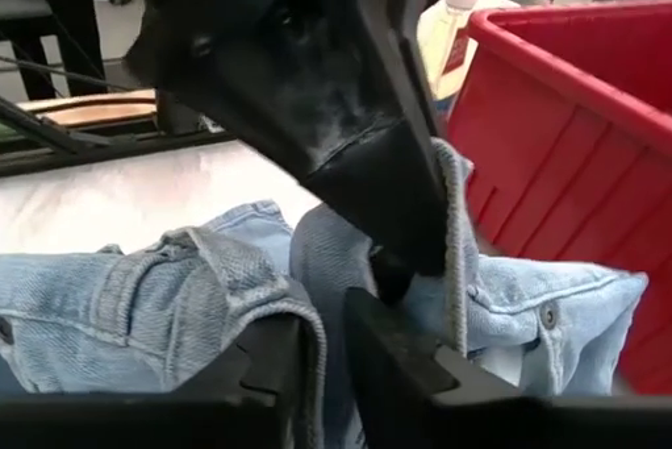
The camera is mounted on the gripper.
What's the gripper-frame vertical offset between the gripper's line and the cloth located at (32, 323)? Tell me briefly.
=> 1.0 cm down in the tool frame.
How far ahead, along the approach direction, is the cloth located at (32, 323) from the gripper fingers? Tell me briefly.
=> About 0.7 cm, forward only.
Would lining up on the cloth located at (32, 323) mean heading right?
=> nope
